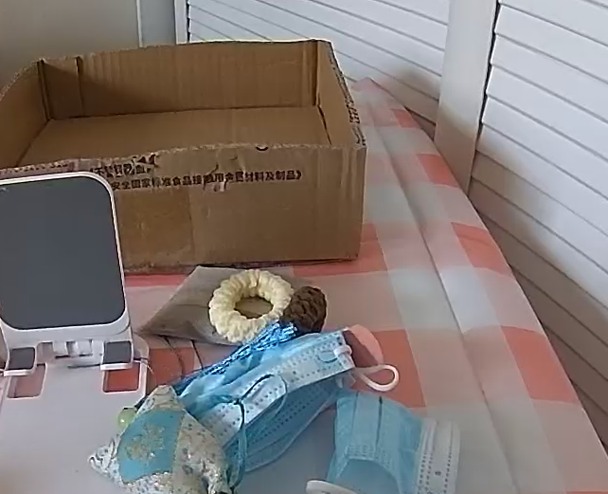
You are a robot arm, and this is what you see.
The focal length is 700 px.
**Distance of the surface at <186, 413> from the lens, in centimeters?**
The estimated depth of the surface at <186, 413> from the camera is 27.5 centimeters.

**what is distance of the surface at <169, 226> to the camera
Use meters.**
Looking through the camera, the surface at <169, 226> is about 0.400 meters away.

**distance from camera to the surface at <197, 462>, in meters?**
Measured from the camera, the surface at <197, 462> is 0.256 meters away.

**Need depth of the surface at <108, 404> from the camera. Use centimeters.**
In this image, the depth of the surface at <108, 404> is roughly 31.8 centimeters.

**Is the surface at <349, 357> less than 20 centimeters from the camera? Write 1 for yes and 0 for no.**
0

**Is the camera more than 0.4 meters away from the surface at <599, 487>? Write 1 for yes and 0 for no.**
0

